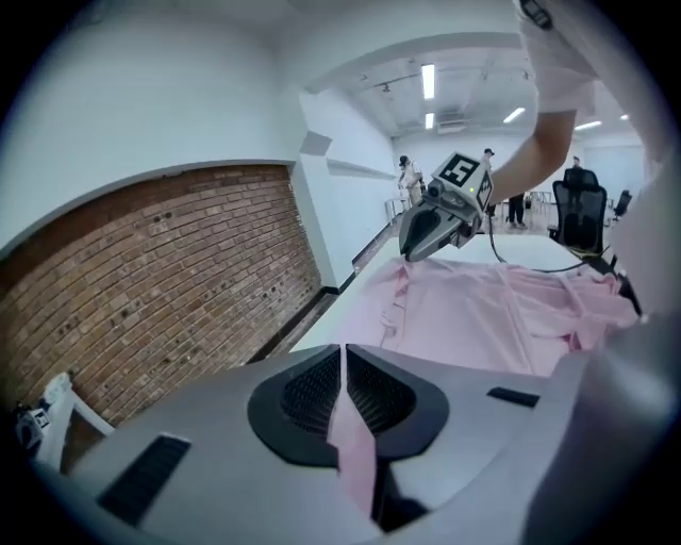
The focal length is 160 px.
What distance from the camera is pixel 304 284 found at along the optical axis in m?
1.560

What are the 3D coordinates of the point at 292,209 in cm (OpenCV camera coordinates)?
(-45.3, -54.6, 142.0)

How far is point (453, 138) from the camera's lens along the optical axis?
390.1cm

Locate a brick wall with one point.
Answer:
[160, 286]

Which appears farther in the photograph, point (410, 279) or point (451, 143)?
point (451, 143)

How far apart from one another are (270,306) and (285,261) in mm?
403

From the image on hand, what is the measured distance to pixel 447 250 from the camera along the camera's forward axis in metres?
0.424

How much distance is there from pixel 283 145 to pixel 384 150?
4.138m

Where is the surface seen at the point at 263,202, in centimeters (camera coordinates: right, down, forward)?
(-61.6, -51.7, 116.1)

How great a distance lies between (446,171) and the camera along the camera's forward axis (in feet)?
0.681

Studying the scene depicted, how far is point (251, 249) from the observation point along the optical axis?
1.090 meters

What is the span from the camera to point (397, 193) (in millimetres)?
4825

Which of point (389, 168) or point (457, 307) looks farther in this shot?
point (389, 168)

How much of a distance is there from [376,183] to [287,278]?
326.2cm

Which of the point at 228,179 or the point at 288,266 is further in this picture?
the point at 288,266

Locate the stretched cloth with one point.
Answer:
(480, 318)

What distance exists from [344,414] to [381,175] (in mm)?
4546

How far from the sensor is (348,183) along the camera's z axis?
7.776 feet

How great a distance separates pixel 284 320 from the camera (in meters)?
1.333
